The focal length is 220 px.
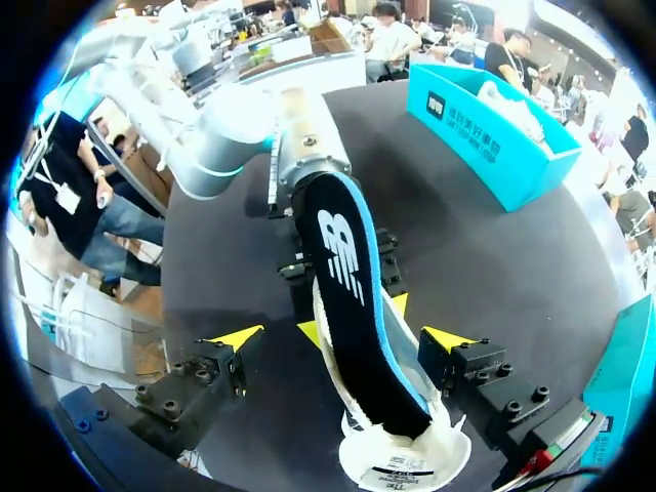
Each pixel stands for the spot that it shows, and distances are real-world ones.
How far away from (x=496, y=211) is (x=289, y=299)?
1.211ft

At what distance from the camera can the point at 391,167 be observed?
1.193 ft

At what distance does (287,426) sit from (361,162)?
43.7 centimetres

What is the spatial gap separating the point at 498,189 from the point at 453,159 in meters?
0.113

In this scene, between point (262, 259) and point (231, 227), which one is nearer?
point (262, 259)

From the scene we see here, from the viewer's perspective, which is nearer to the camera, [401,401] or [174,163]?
[401,401]

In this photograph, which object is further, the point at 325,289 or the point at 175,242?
the point at 175,242

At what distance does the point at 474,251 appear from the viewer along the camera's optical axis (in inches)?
11.00

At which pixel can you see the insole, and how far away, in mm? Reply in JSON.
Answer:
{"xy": [354, 309], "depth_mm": 128}

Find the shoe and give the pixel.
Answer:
[405,462]

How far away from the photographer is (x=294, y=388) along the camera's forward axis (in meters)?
0.223

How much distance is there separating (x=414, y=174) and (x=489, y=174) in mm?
147

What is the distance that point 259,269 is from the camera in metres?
0.298

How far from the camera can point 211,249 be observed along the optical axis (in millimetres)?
322

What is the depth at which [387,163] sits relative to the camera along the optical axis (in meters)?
0.369

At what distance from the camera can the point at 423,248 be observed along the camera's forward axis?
0.951 ft

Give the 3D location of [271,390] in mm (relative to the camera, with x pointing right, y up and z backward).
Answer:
(-91, -175, -222)

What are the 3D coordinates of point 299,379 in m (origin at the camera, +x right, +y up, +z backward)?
(-0.053, -0.156, -0.228)

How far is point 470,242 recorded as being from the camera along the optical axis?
287mm
